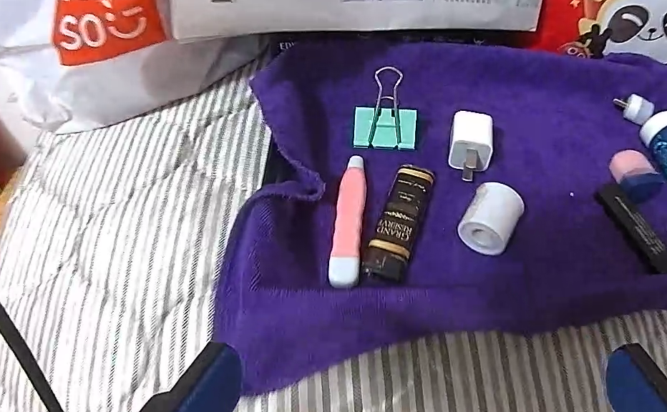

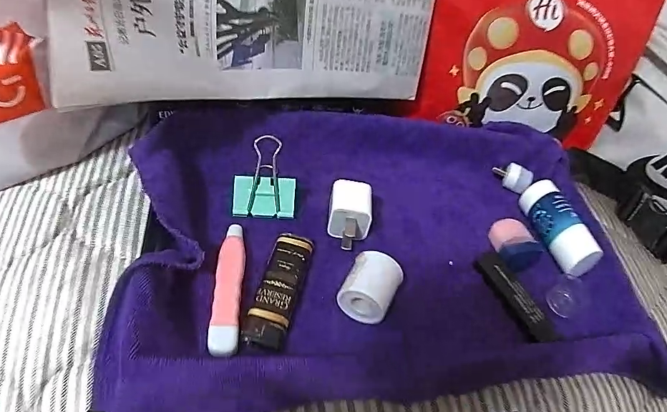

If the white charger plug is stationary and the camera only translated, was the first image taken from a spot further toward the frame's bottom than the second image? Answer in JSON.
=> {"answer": "yes"}
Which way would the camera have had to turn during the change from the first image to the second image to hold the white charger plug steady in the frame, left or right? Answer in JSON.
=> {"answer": "left"}
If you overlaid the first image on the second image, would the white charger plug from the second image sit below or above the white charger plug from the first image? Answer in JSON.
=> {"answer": "below"}
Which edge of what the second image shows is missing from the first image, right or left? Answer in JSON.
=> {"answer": "right"}
